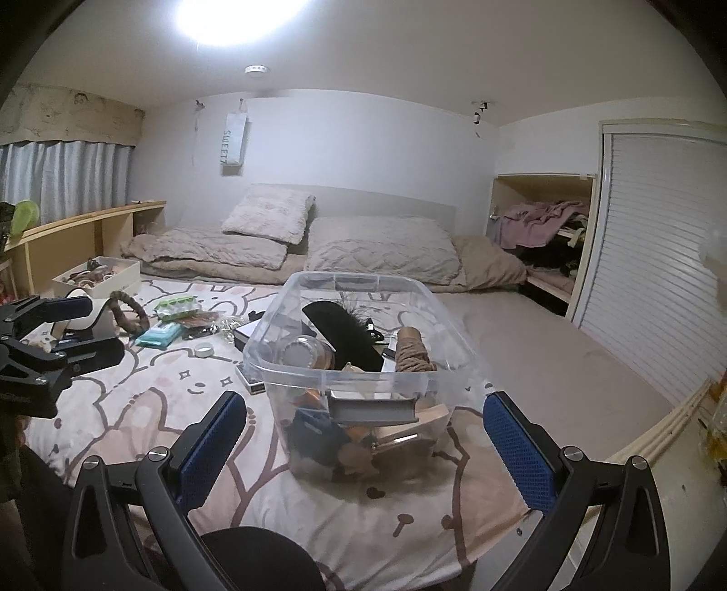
Pixel column 526, row 312 appears at a camera distance of 39.4 in.
Going straight from pixel column 326, row 224 to pixel column 191, row 120 covers 42.2 in.
The distance between the camera and pixel column 425, row 89 comes out to 41.1 in.
Straight-line distance, pixel column 526, row 312 to pixel column 472, row 320: 11.9 in.
The camera sees pixel column 470, row 358 at a depth of 11.8 in.
From the lens, pixel column 490, row 296 is about 45.3 in away.
Pixel column 191, row 120 is at a depth of 42.9 in.
